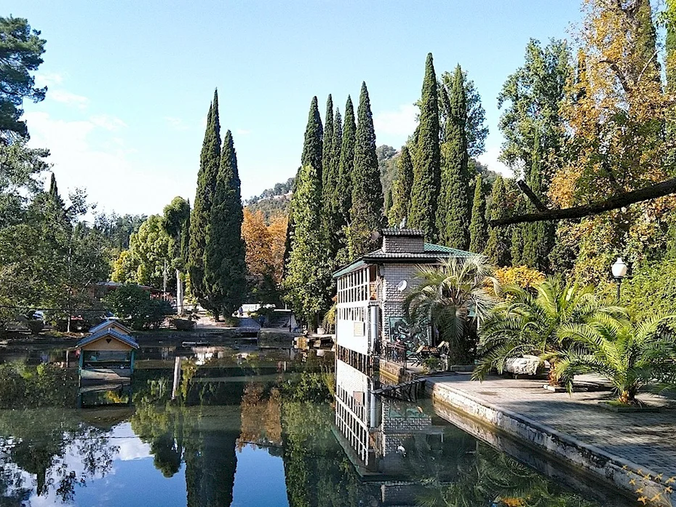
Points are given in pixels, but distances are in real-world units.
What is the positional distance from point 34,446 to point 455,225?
28934 mm

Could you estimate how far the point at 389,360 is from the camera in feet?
69.5

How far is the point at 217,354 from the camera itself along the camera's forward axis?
103ft

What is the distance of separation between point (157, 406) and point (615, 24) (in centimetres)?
1928

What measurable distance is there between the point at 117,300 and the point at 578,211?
3690cm

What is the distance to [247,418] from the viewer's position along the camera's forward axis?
1399 centimetres

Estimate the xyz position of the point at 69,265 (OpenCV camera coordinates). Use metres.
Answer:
(-15.93, 0.69, 37.61)

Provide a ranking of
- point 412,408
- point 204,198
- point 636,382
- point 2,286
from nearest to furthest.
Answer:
point 636,382, point 412,408, point 2,286, point 204,198

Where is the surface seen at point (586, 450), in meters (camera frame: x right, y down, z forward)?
(3.43, 2.73, 8.74)

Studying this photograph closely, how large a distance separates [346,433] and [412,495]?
14.0 ft

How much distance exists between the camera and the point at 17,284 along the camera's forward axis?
3147 centimetres

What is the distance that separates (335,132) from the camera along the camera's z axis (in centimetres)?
4400

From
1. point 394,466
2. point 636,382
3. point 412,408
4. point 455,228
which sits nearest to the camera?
point 394,466

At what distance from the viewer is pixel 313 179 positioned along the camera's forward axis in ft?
141

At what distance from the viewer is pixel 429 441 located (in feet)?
37.6

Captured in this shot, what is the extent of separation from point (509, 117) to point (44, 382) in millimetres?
32786

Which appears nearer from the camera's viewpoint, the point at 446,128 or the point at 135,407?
the point at 135,407

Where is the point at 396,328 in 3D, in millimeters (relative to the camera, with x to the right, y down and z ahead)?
(2146, 2727, 23025)

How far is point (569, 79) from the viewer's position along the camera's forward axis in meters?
25.3

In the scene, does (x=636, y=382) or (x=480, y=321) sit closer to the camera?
(x=636, y=382)

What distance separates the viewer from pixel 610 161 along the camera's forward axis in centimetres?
1996

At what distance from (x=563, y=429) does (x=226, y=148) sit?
129 feet

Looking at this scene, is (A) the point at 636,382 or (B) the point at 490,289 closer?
(A) the point at 636,382
